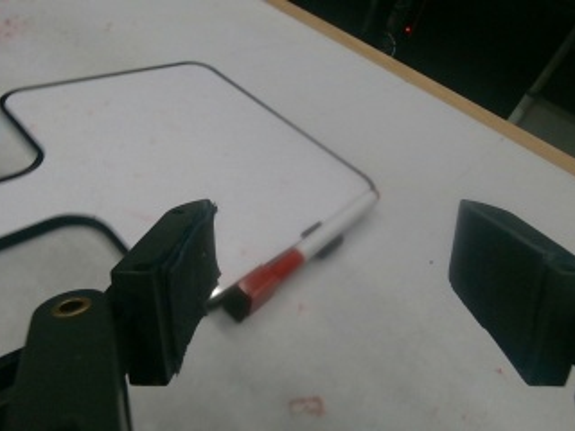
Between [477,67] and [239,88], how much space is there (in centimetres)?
163.1

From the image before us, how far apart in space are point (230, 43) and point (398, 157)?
0.21 meters

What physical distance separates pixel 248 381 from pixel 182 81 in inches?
9.60

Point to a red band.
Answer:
[270,279]

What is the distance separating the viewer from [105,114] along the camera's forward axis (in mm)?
261

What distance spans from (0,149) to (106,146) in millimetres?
54

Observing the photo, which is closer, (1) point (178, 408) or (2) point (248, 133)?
(1) point (178, 408)

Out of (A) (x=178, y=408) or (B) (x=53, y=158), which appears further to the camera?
(B) (x=53, y=158)

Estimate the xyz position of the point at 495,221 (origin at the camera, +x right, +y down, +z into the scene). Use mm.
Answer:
(46, 1, 85)

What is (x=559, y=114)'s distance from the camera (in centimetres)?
139.8

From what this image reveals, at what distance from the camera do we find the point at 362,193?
26.2 centimetres

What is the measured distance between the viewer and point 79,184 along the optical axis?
211mm

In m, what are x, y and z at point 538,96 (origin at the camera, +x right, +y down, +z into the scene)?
(0.950, -0.453, 1.433)

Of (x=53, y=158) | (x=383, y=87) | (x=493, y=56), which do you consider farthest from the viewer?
(x=493, y=56)

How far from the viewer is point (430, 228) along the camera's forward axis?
0.25 meters

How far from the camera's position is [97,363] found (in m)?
0.06

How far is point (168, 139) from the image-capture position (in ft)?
0.84

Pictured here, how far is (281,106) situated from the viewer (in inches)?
12.90
